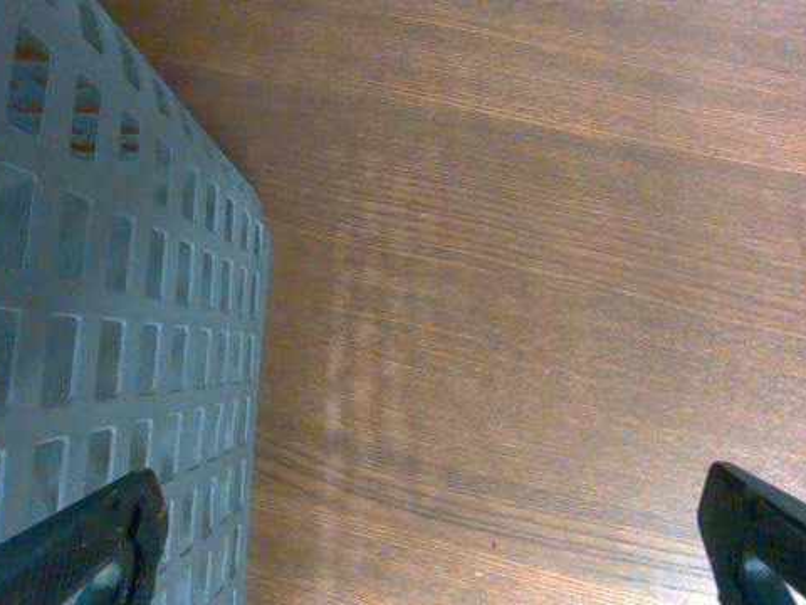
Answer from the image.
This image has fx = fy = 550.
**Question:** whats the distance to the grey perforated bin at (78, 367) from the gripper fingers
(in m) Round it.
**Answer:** The gap is 0.13 meters.

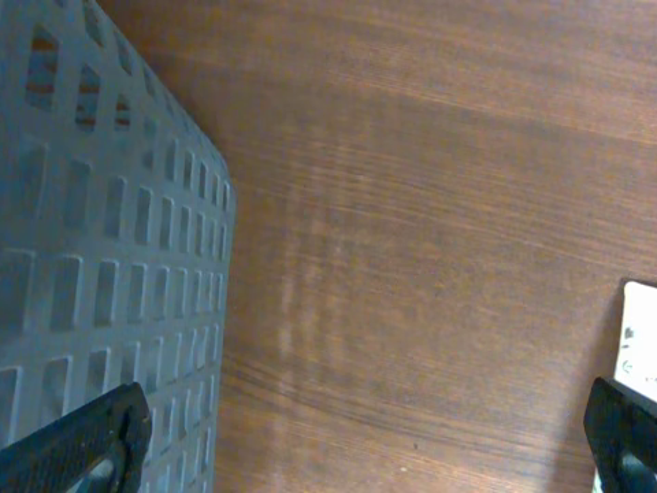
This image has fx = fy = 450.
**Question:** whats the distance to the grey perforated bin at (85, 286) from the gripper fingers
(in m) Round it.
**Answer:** The gap is 0.13 meters.

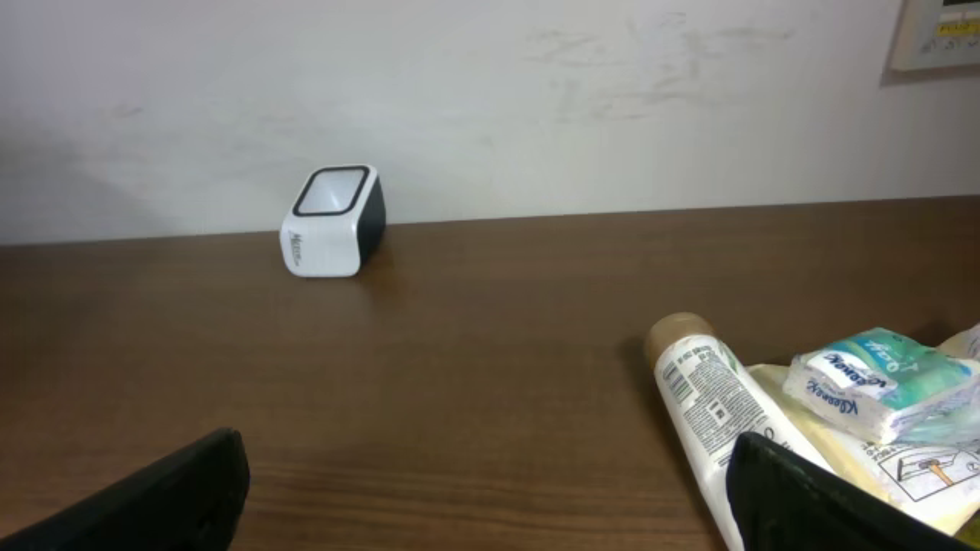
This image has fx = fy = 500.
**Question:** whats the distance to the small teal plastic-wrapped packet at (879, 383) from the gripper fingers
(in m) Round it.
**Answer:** The gap is 0.23 meters.

